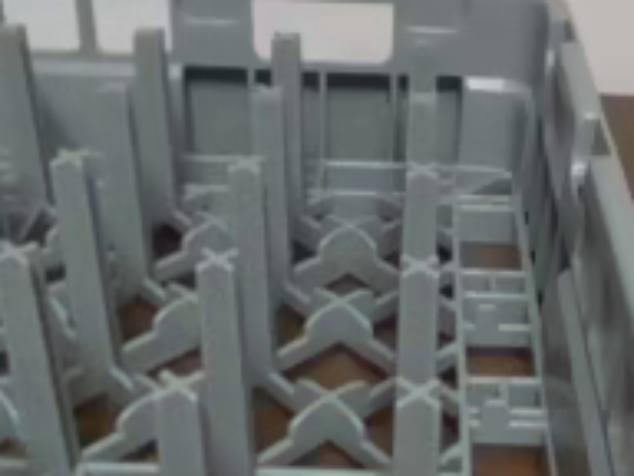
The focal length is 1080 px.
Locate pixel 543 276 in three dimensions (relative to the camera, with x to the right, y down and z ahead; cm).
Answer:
(8.3, 1.4, 38.6)

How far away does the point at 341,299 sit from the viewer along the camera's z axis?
0.391 meters

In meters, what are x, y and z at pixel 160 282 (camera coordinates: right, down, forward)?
(-0.058, 0.017, 0.416)

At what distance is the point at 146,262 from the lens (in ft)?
1.350

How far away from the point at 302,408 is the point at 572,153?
0.119 m

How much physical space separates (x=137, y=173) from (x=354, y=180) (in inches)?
3.76

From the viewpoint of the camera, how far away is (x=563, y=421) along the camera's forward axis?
313 millimetres

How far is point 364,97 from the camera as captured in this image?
484 millimetres

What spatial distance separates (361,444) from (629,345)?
0.114 m

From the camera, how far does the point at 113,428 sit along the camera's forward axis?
351mm

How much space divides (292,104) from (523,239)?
11.1 centimetres

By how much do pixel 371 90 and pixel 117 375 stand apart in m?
0.187

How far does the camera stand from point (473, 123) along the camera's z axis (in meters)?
0.479

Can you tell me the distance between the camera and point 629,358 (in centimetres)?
24.0

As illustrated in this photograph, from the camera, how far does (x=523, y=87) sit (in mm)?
464

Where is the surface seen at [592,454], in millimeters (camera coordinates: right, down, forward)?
(70, 55, 266)

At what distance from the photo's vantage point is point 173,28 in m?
0.474
